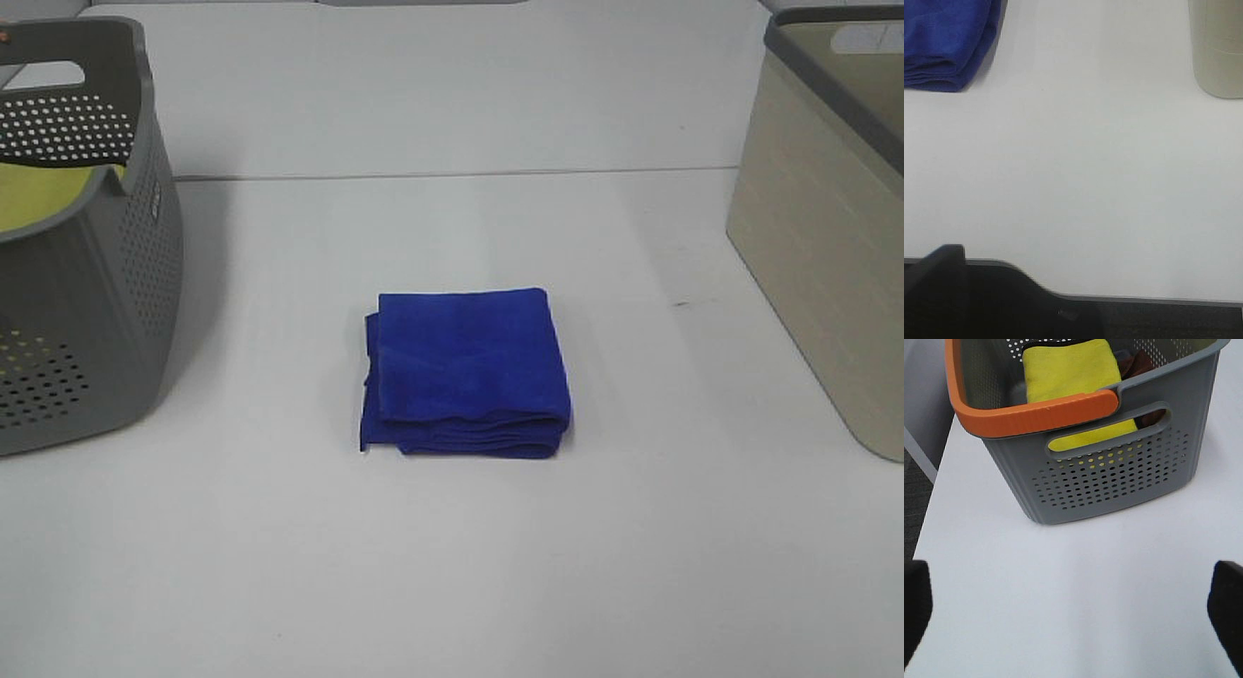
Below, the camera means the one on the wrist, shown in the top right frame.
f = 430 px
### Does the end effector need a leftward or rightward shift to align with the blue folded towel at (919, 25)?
left

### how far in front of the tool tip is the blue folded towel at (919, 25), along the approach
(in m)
0.346m

